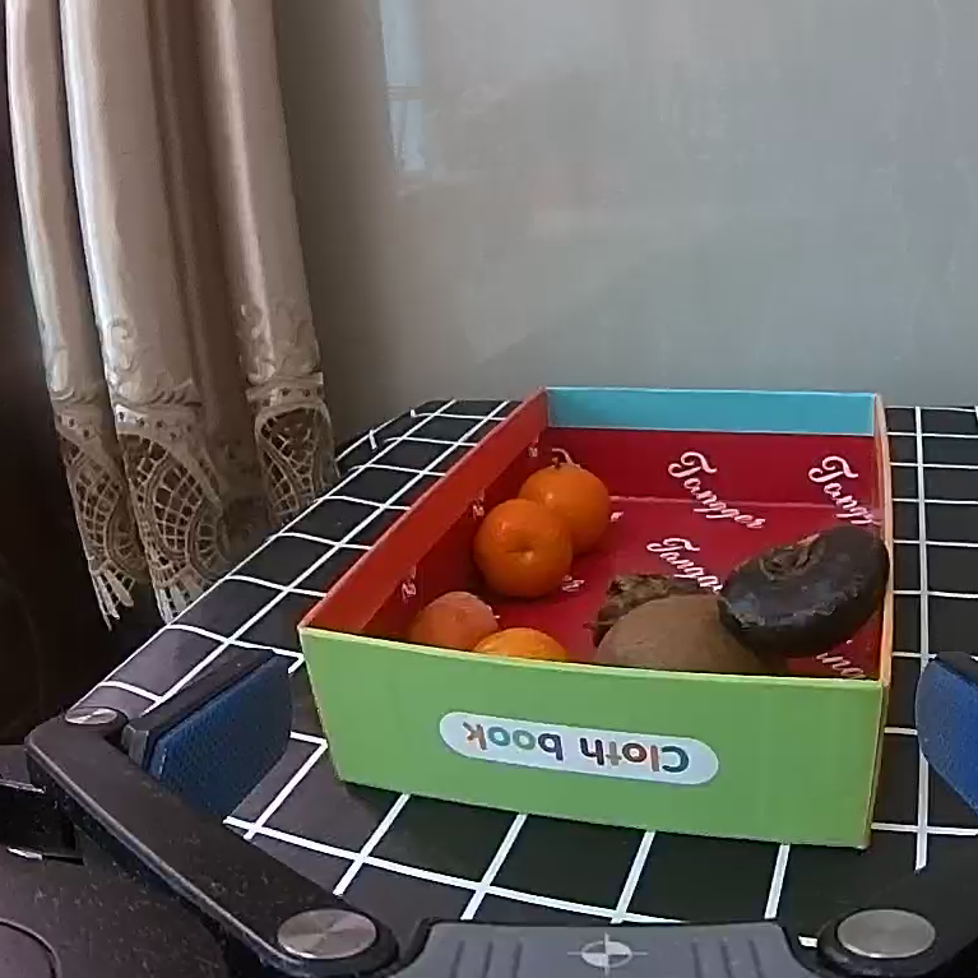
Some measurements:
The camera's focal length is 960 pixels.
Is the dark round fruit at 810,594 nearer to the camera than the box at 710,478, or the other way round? dark round fruit
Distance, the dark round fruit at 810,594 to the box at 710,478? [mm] 206
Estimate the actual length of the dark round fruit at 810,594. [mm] 49
